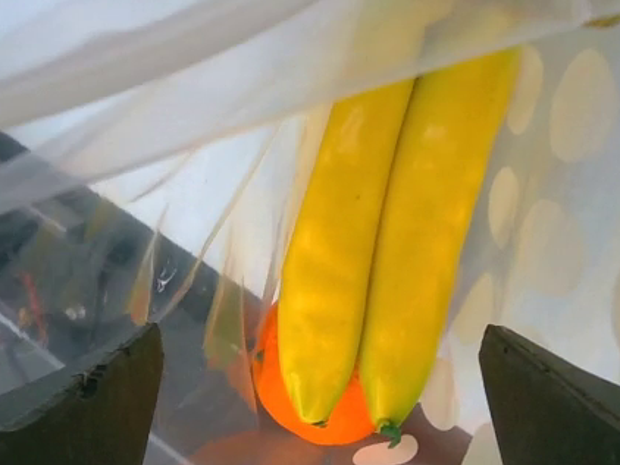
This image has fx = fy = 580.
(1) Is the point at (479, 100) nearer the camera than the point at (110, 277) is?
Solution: yes
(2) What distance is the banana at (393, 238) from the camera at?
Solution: 21.3 centimeters
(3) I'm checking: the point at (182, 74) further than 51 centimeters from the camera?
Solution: no
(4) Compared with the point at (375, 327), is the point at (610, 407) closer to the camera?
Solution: yes
